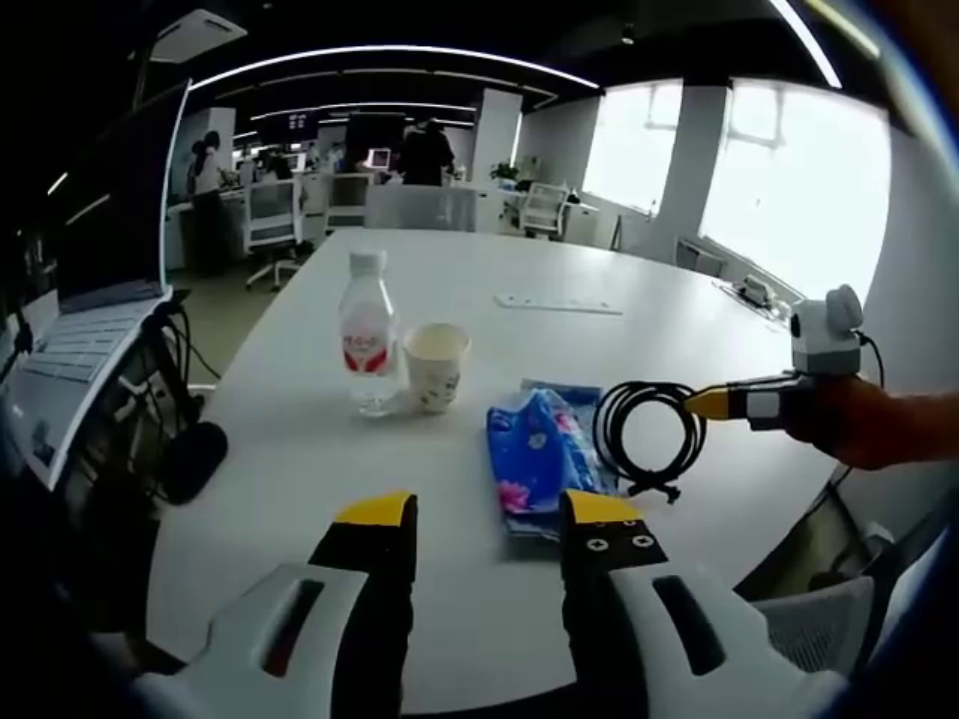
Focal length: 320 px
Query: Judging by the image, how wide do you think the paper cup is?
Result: 0.051 m
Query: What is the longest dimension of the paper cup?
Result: 0.095 m
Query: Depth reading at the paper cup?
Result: 0.328 m
